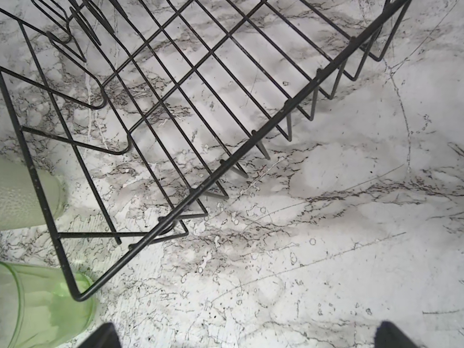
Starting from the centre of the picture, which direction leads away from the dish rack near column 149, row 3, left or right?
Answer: Right.
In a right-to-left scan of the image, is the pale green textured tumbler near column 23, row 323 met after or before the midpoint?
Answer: After.
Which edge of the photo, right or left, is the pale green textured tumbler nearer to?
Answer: Left.
